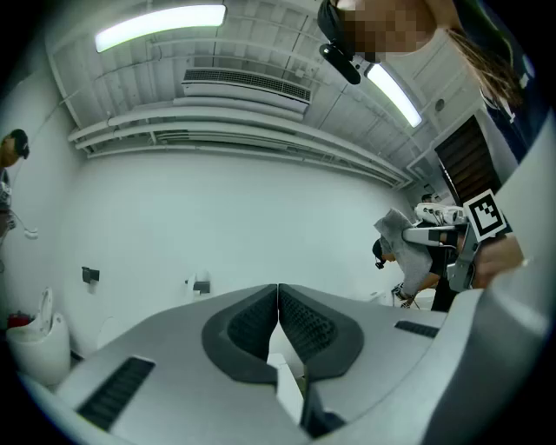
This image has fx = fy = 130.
### Q: distance between the spot at column 371, row 177 and the spot at column 313, row 134? [feet]
6.7 ft

### Estimate depth: the spot at column 208, row 249. [feet]
3.7 ft

### Is the spot at column 281, row 290 less than 0.47 ft away from where the picture was taken? (yes/no)
yes

### Length of the straight line joining the spot at column 208, row 249 and the spot at column 267, row 231? [feet]
2.0 ft

### What's the distance from my viewpoint to the spot at column 204, row 206? [feet]
4.1 ft

### I need to know: is the spot at column 255, row 226 nearer the camera than the spot at column 371, row 177 is? (yes/no)
yes

### quick q: the spot at column 267, row 231 under 2 ft from the cam? (yes/no)
no

